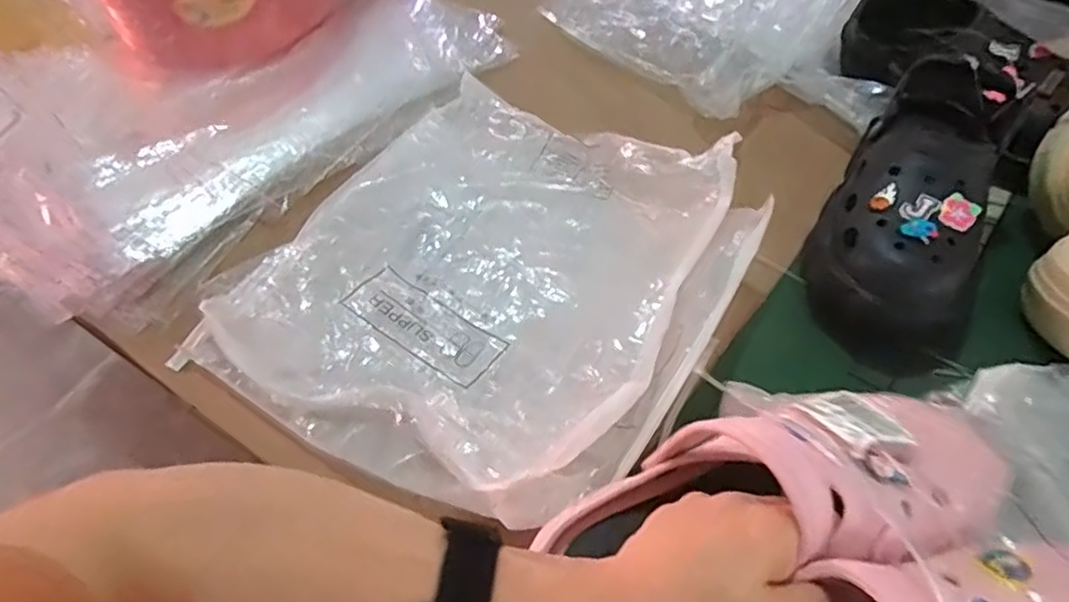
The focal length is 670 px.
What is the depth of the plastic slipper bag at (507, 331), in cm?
49.3
